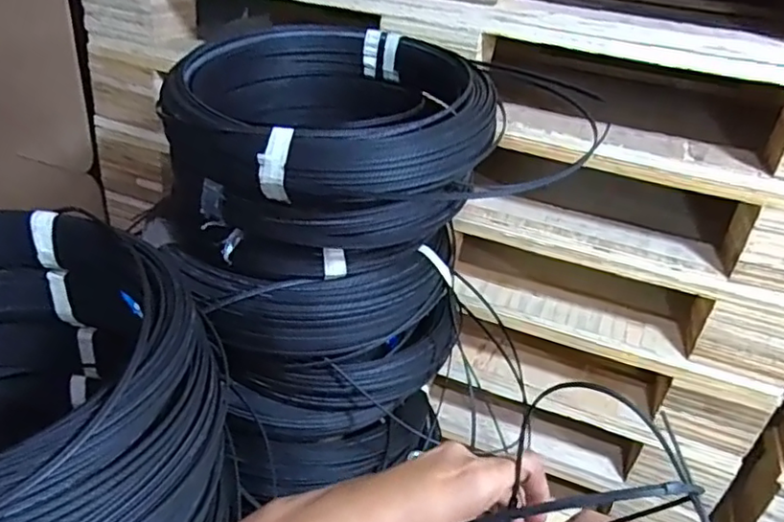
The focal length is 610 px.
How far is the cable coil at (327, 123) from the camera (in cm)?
60.5
